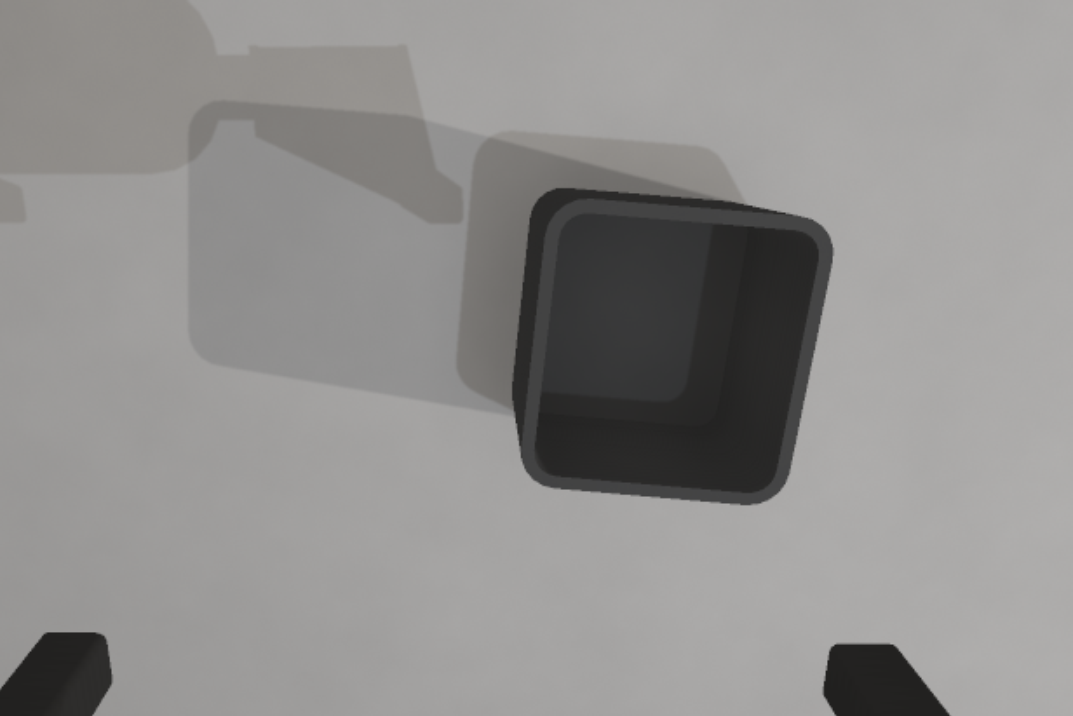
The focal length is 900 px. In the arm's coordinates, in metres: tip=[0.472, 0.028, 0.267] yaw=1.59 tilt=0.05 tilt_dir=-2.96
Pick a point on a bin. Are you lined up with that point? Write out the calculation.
Bin: pixel (666, 344)
Spot straight below the gripper: (470, 345)
Gap right in the image ~ 0.075 m
Gap up in the image ~ 0.002 m
Image right, in the arm's axes = (cos(yaw), sin(yaw)) = (cos(1.59), sin(1.59)) = (-0.019, 1.000)
Image up, in the arm's axes = (-sin(yaw), cos(yaw)) = (-1.000, -0.019)
Move = gap right * image right + gap up * image up = 0.075 * (-0.019, 1.000) + 0.002 * (-1.000, -0.019) = (-0.003, 0.075) m
Goal = tip + move = (0.472, 0.028) + (-0.003, 0.075) = (0.469, 0.103) m
Distance to move = sqrt((-0.003)**2 + 0.075**2) = 0.075 m
Lined up (within 0.02 m)? 0.075 >= 0.02, so no
